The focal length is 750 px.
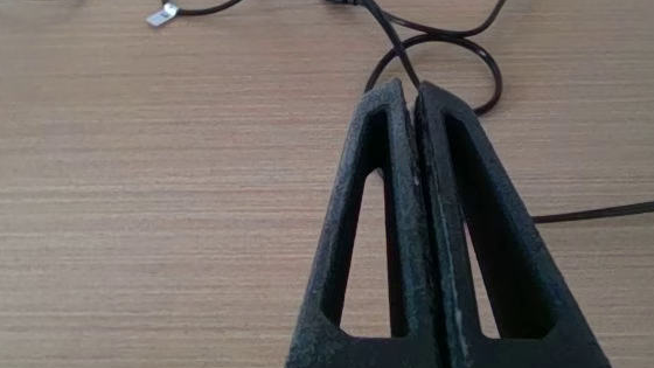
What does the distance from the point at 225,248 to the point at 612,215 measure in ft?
0.574

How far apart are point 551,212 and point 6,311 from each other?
242mm

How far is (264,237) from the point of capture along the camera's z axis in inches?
13.48

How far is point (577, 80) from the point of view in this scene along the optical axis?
0.399m

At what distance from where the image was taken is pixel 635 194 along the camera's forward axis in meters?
0.352

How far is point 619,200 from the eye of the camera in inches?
13.81

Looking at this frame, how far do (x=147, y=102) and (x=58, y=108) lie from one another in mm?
46

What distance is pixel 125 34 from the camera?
43.4 cm

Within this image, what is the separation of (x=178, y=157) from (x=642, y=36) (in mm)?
264

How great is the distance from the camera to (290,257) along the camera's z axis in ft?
1.101

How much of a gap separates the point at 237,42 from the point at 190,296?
0.161 meters

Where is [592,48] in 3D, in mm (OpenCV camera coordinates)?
(146, -75, 413)

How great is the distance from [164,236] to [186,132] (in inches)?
2.49

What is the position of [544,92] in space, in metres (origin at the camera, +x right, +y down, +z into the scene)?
(0.113, -0.048, 0.394)

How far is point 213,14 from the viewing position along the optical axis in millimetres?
443

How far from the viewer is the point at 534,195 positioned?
35.4 cm

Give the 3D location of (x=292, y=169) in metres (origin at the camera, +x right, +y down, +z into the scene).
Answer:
(-0.018, -0.007, 0.366)

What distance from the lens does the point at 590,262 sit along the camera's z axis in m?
0.330
